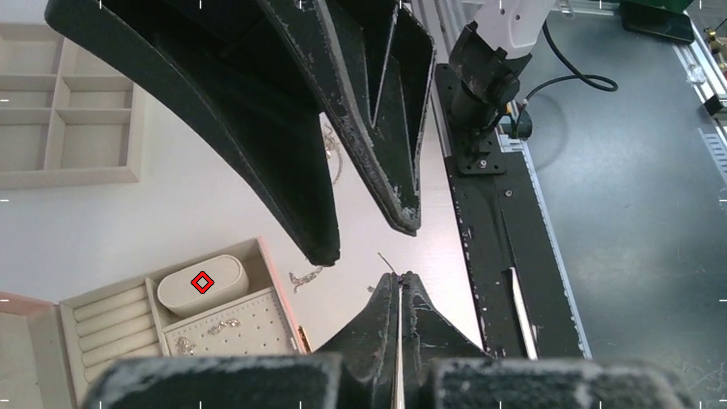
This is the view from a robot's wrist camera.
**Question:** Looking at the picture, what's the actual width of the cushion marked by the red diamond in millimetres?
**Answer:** I'd put it at 41 millimeters.

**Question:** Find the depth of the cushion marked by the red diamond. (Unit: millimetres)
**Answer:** 363 millimeters.

